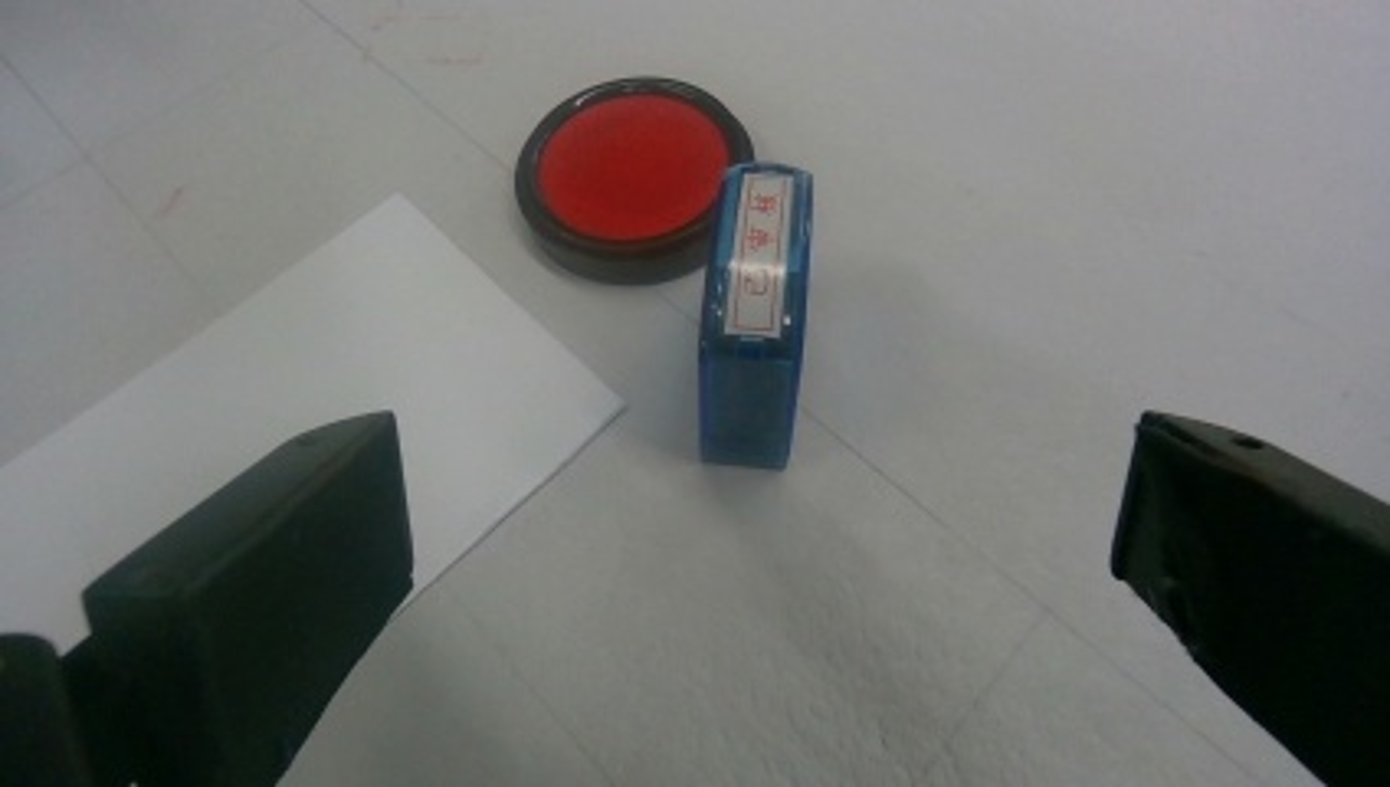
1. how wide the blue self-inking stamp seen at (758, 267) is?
approximately 0.019 m
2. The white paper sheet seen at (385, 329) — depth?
approximately 0.199 m
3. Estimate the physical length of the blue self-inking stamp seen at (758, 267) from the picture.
approximately 0.068 m
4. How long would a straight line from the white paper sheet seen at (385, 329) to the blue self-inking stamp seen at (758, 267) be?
approximately 0.119 m
